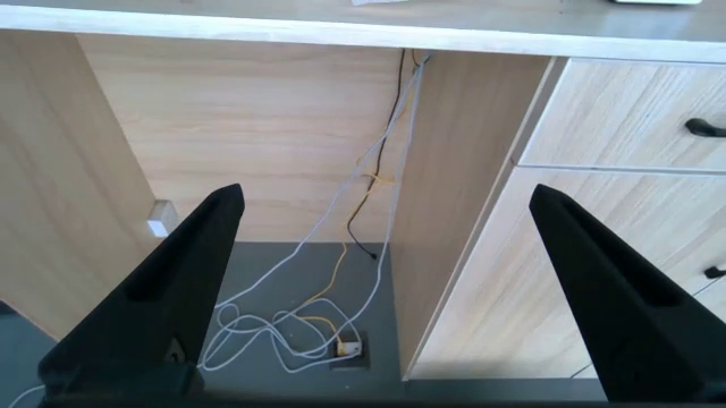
Prompt: Could you estimate how far pixel x=506, y=285 is from the camera? Reply in plain English.
Response: 0.646 meters or so.

Prompt: Say whether pixel x=204, y=47 is located less than 0.4 meters from the camera that shot this.
Response: No

Prompt: What's the spatial distance between pixel x=331, y=142 and pixel x=194, y=170? Reply in plain English.
Response: Somewhere around 0.411 meters.

Prompt: Please report the distance between the lens and pixel x=194, y=170. Reply in plain English.
Response: It's 1.099 meters away.

Prompt: In the actual world, pixel x=463, y=368 is how far from pixel x=574, y=388? Reply in plain English.
Response: approx 0.341 meters

Prompt: Give me the depth of pixel x=574, y=388. Reply in plain English.
Response: 1.053 meters or so.

Prompt: Quick one: depth of pixel x=331, y=142? Reply in plain English.
Response: Looks like 1.032 meters.

